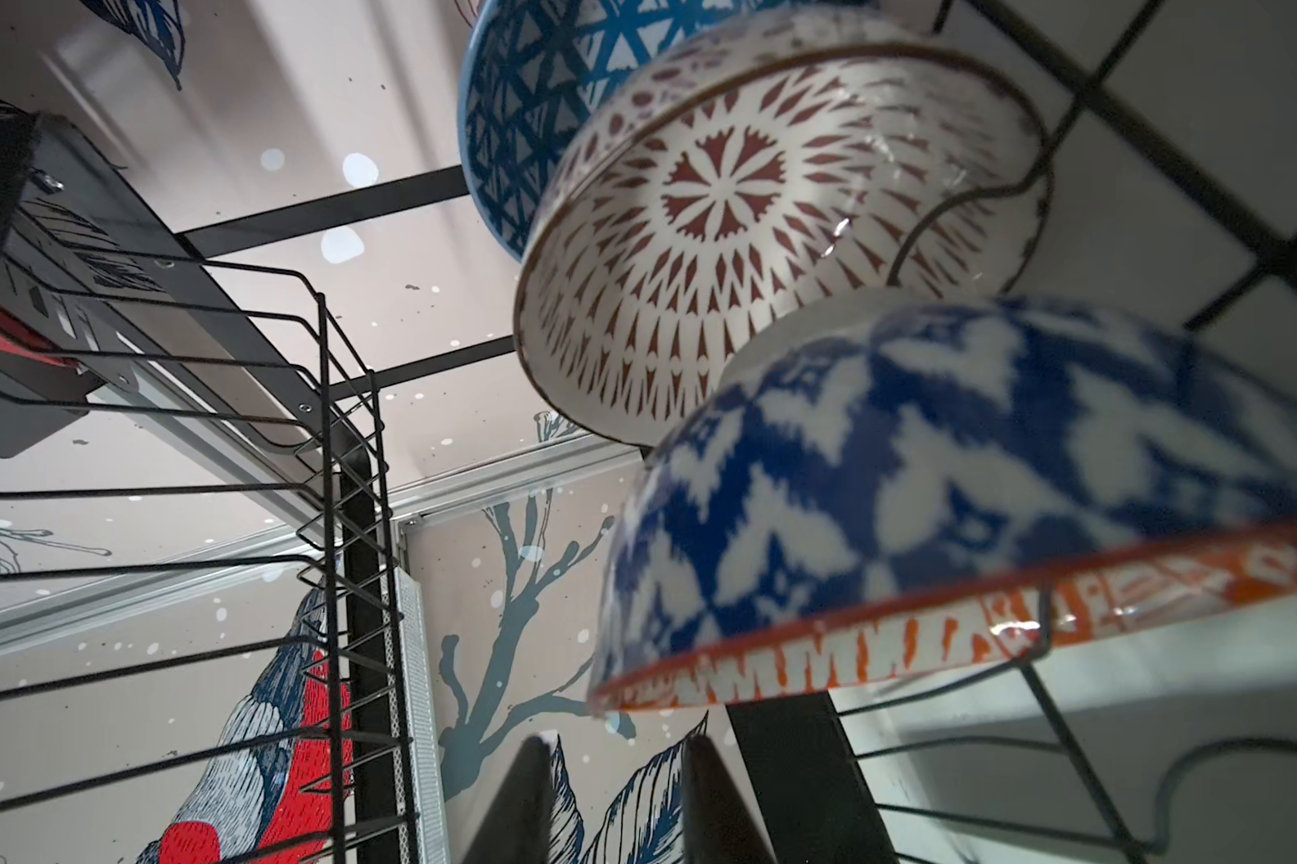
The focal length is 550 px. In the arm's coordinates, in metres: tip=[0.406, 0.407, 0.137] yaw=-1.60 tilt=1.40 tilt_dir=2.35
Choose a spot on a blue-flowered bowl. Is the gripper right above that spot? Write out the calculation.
Blue-flowered bowl: at (571, 24)
Where the gripper would land: (1215, 591)
Gap right in the picture ~ -0.162 m
Gap up in the picture ~ 0.000 m
Picture right, in the arm's axes = (cos(yaw), sin(yaw)) = (cos(-1.60), sin(-1.60)) = (-0.029, -1.000)
Picture up, in the arm's axes = (-sin(yaw), cos(yaw)) = (1.000, -0.029)
Move = gap right * picture right + gap up * picture up = -0.162 * (-0.029, -1.000) + 0.000 * (1.000, -0.029) = (0.005, 0.162) m
Goal = tip + move = (0.406, 0.407) + (0.005, 0.162) = (0.411, 0.569) m
Length of the move = sqrt(0.005**2 + 0.162**2) = 0.162 m
Lined up (within 0.02 m)? 0.162 >= 0.02, so no
